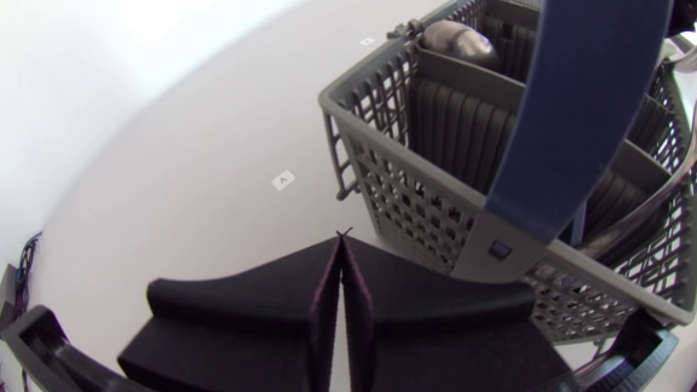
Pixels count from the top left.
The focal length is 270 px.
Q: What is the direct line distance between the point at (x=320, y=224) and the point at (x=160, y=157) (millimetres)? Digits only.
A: 256
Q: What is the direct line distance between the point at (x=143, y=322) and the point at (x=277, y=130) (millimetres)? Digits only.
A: 238
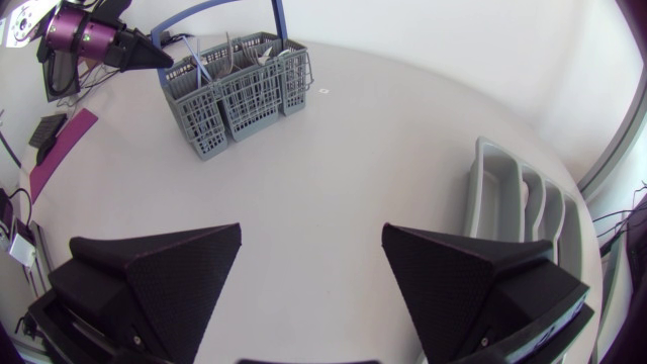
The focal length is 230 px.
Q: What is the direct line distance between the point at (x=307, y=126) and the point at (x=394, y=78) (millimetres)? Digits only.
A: 288
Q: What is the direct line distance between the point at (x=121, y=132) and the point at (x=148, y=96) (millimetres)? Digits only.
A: 143
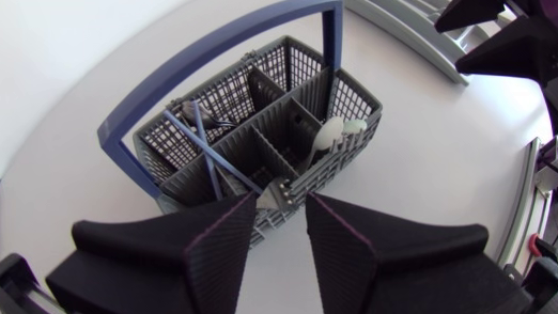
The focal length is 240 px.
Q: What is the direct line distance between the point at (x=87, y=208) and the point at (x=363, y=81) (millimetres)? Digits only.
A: 526
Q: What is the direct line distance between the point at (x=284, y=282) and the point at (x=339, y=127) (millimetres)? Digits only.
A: 193
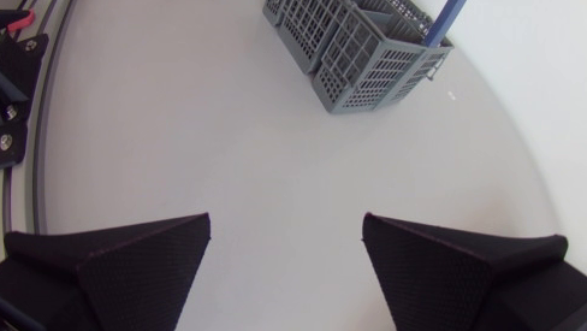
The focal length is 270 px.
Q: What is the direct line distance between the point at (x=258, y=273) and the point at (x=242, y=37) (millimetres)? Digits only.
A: 279
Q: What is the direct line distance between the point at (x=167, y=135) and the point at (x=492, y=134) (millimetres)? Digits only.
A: 574
